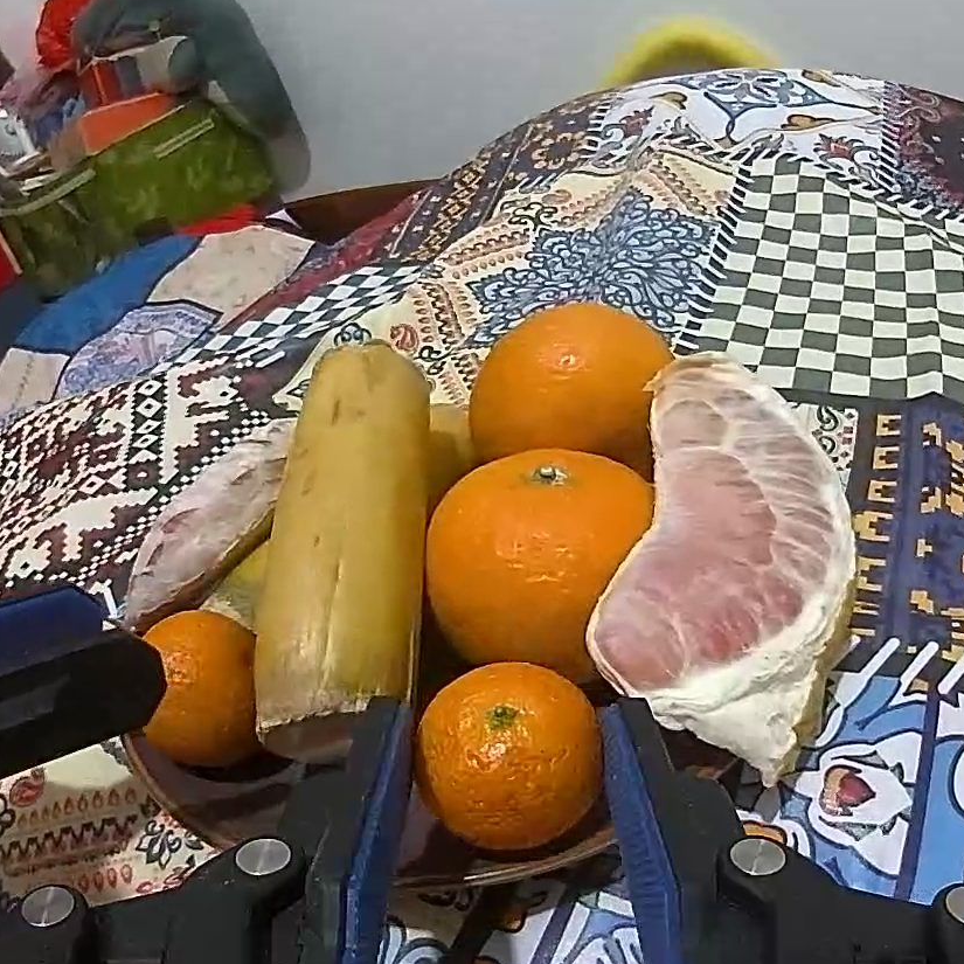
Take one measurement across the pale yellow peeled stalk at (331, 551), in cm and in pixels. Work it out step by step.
Actual span: about 3.8 cm
Opposite edges: (262, 547), (423, 558)
Span in the image = sqrt((423 - 262)^2 + (558 - 547)^2) = 161 px
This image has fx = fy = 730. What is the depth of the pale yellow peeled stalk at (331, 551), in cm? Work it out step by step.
Distance from the camera = focal length * actual span / span in the image = 730 * 3.8 / 161 = 17.2 cm
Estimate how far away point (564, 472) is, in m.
0.169
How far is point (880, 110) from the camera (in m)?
0.371
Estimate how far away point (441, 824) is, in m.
0.129
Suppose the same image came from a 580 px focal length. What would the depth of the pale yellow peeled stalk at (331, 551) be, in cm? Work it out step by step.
Distance from the camera = focal length * actual span / span in the image = 580 * 3.8 / 161 = 13.7 cm
